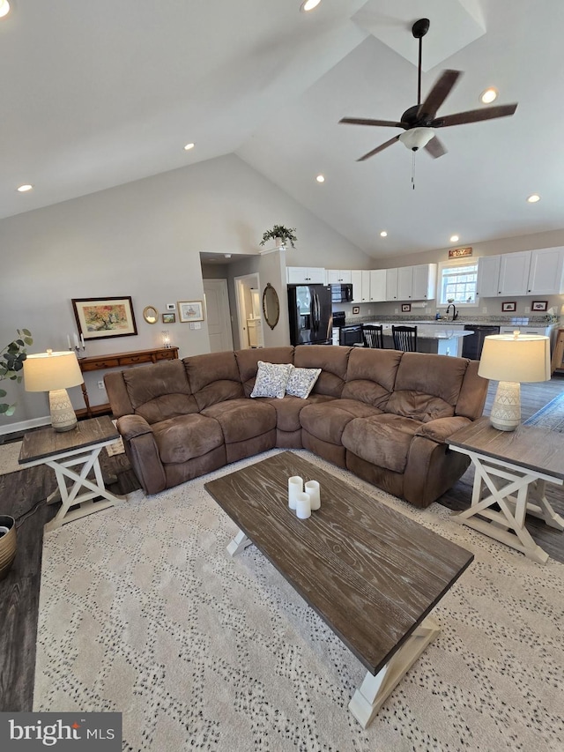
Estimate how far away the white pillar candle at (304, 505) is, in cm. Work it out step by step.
Opposite edges: (302, 492), (302, 519)
True size ~ 13.8 cm
Size in pixels = 519 - 492 = 27 px
Focal length ~ 310 px
Depth = focal length * true size / size in pixels = 310 * 13.8 / 27 = 158.4 cm
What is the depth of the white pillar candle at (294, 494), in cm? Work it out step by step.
Opposite edges: (295, 475), (295, 510)
True size ~ 17.9 cm
Size in pixels = 510 - 475 = 35 px
Depth = focal length * true size / size in pixels = 310 * 17.9 / 35 = 158.5 cm
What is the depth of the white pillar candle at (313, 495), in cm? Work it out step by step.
Opposite edges: (312, 480), (313, 511)
True size ~ 16.2 cm
Size in pixels = sqrt((313 - 312)**2 + (511 - 480)**2) = 31 px
Depth = focal length * true size / size in pixels = 310 * 16.2 / 31 = 162.0 cm
